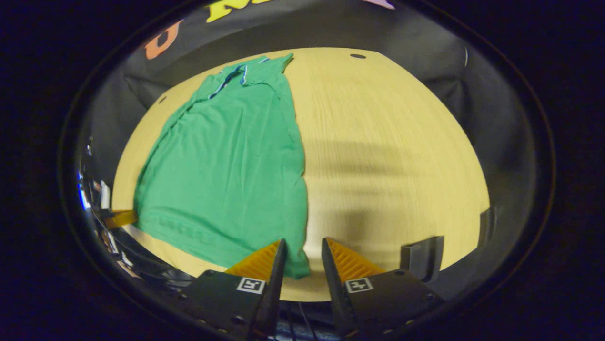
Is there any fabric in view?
Yes, a piece of fabric is lying spread out.

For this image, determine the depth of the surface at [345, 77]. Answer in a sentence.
It's roughly 0.260 m from the lens.

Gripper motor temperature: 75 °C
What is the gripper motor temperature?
The gripper motor temperature is 75 °C.

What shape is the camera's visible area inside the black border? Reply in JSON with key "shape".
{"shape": "oval"}

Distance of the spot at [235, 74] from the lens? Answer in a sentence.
The depth is 0.317 m.

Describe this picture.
A green piece of cloth, possibly a garment, lies on a light wooden surface in front of a gripper with two orange-padded fingers.

